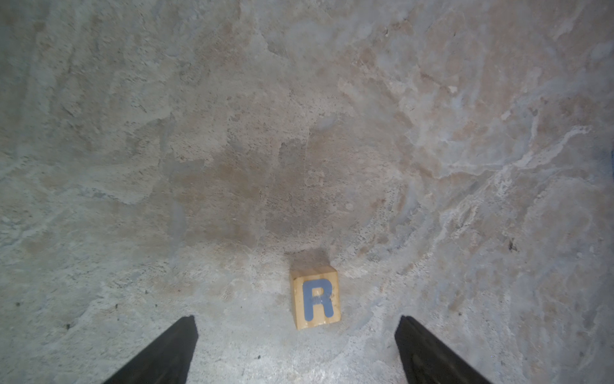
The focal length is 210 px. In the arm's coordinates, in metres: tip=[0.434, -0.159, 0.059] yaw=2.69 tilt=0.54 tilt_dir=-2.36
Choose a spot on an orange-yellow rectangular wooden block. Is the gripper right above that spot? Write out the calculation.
Orange-yellow rectangular wooden block: pixel (316, 307)
Going straight down, the gripper lands at: (279, 288)
Error right in the image: about 0.020 m
Error up in the image: about -0.008 m
Image right, in the arm's axes = (cos(yaw), sin(yaw)) = (cos(2.69), sin(2.69)) = (-0.900, 0.436)
Image up, in the arm's axes = (-sin(yaw), cos(yaw)) = (-0.436, -0.900)
Move = error right * image right + error up * image up = 0.020 * (-0.900, 0.436) + (-0.008) * (-0.436, -0.900) = (-0.015, 0.016) m
Target = tip + move = (0.434, -0.159) + (-0.015, 0.016) = (0.419, -0.143) m
Distance to move = sqrt((-0.015)^2 + 0.016^2) = 0.022 m
Lined up (within 0.02 m)? 0.022 >= 0.02, so no
